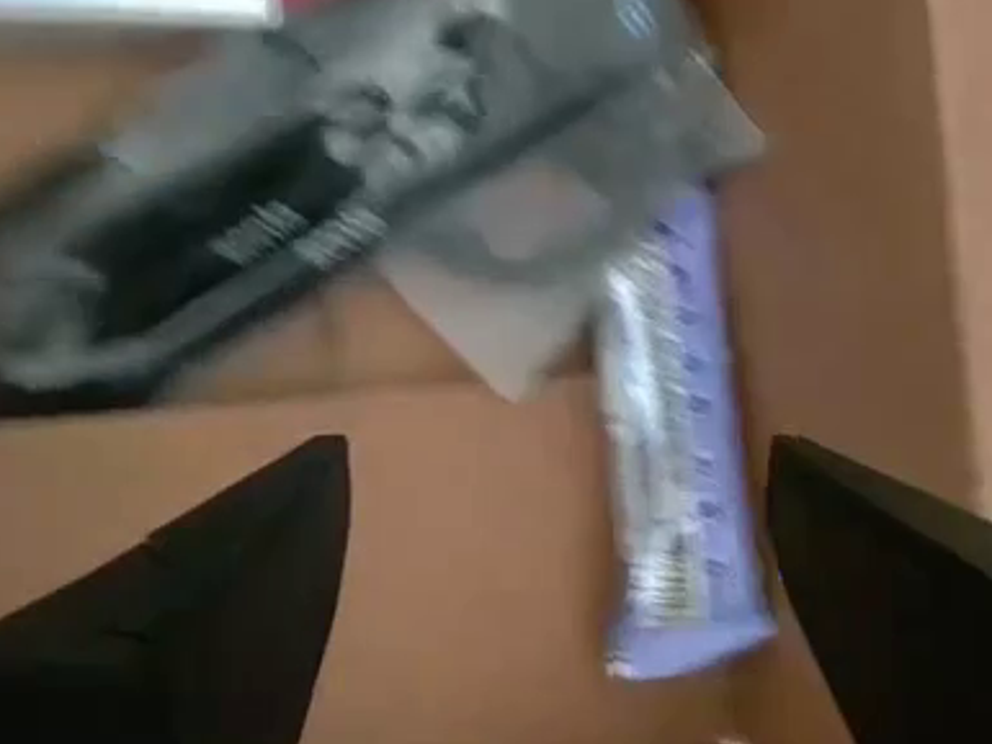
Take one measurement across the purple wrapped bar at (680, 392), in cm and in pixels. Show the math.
Real size ≈ 12.0 cm
Edges: (673, 200), (691, 673)
Size in the image = √((691 − 673)² + (673 − 200)²) = 473 px
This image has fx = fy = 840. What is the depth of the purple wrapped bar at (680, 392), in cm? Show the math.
Distance from the camera = focal length × real size ÷ size in the image = 840 × 12.0 ÷ 473 = 21.3 cm
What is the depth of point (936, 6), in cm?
15.3
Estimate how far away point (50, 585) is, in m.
0.183
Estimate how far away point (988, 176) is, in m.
0.155
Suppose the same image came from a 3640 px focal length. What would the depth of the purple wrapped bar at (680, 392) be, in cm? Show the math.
Distance from the camera = focal length × real size ÷ size in the image = 3640 × 12.0 ÷ 473 = 92.3 cm
